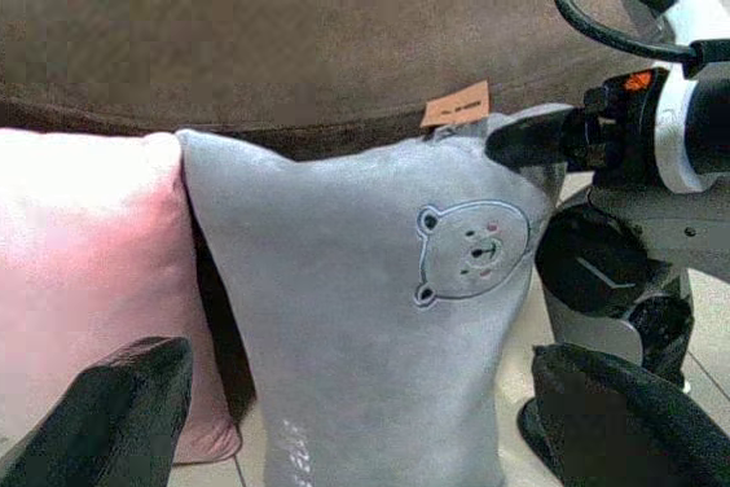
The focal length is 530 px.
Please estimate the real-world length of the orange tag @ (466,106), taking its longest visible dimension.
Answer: 46 mm
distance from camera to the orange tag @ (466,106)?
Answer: 357 mm
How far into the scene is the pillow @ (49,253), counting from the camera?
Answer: 347 mm
